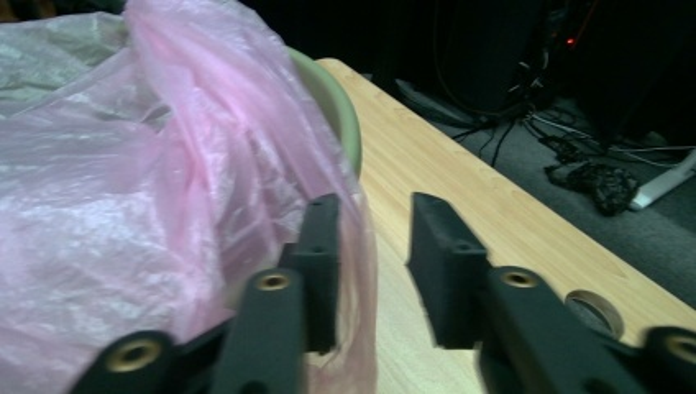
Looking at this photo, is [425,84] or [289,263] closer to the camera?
[289,263]

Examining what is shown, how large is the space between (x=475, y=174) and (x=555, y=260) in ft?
0.440

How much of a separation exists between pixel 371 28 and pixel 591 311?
132.7cm

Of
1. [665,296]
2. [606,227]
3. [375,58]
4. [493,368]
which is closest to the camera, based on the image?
[493,368]

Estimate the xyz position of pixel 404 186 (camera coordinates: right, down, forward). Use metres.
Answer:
(0.067, -0.012, 0.418)

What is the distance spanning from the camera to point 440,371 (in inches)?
10.84

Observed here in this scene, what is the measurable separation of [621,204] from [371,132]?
1225 mm

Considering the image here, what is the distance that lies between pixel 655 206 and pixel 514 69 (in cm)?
74.3

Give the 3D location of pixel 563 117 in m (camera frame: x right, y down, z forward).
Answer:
(1.061, -0.390, 1.738)

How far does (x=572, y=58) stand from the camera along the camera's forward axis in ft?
5.329

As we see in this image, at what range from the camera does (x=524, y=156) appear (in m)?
1.514

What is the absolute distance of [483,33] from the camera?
131.9 centimetres

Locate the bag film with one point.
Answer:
[123, 189]

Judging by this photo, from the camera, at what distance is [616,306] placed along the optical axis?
12.71 inches

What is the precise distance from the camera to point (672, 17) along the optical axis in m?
1.126

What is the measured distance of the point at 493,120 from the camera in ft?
5.312

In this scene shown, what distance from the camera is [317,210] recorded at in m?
0.089

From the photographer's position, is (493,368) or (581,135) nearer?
(493,368)
